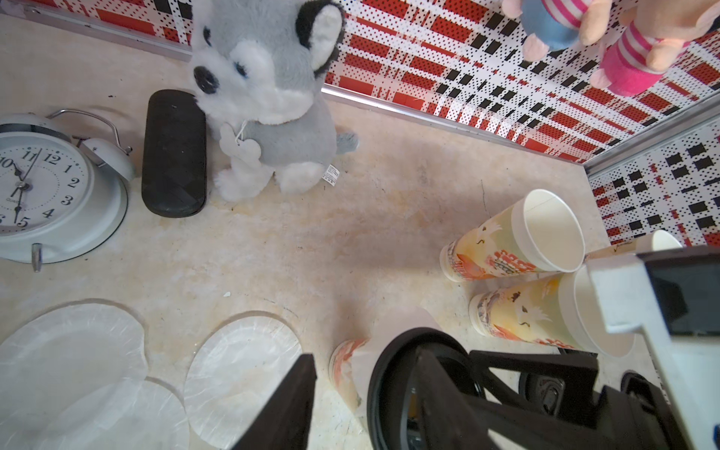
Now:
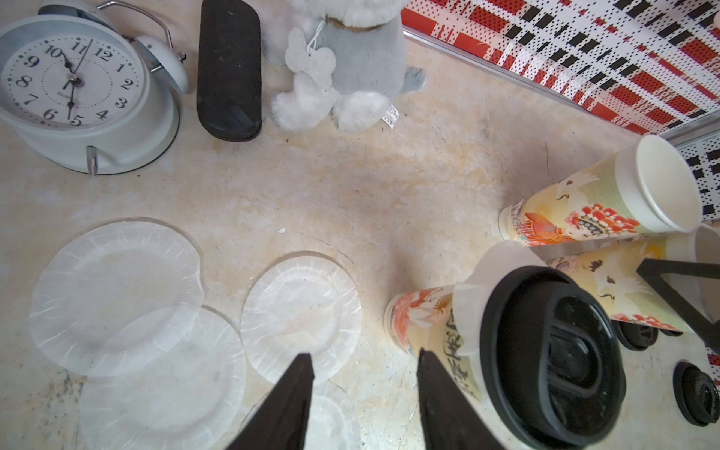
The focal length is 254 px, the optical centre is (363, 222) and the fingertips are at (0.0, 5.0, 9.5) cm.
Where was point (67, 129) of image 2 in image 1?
[13, 233]
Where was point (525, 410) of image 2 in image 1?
out of view
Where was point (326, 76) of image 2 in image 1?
[255, 160]
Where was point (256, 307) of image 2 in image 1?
[200, 372]
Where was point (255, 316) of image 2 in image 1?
[199, 382]
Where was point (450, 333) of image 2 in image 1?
[354, 391]
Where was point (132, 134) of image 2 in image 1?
[77, 225]
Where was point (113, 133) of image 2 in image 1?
[58, 229]
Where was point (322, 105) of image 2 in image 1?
[259, 179]
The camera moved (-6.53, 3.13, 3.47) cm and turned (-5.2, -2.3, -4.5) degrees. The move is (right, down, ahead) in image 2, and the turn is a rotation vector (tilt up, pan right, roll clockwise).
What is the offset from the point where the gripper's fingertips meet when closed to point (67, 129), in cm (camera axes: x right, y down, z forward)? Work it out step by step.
Match in image 1: (13, 233)
Lens distortion: small, but non-square pixels can throw off triangulation
Depth by eye ~ 19.0 cm
Right of the camera ~ -22.3 cm
Down from the camera ~ -6.5 cm
Offset = (right, down, depth) - fingertips = (-22.3, -6.5, 19.0) - (0.0, 5.0, 9.5) = (-22.3, -11.5, 9.5) cm
Is that point where the fingertips would close? no
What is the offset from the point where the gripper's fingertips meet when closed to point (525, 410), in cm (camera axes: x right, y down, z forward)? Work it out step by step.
Match in image 1: out of view, so can't triangulate
Depth by eye ~ 12.0 cm
Right of the camera ~ 7.7 cm
Down from the camera ~ 8.3 cm
Offset = (right, down, depth) - fingertips = (7.7, 8.3, 12.0) - (0.0, 5.0, 9.5) = (7.7, 3.3, 2.5) cm
Is that point where the fingertips would close? no
